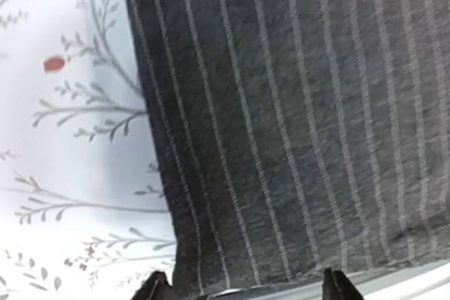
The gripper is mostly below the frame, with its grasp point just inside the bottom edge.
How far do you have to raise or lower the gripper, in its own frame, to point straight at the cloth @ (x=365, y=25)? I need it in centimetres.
up: 5.6
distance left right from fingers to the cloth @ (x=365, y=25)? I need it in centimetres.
right: 4.3
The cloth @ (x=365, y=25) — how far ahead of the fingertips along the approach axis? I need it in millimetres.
67
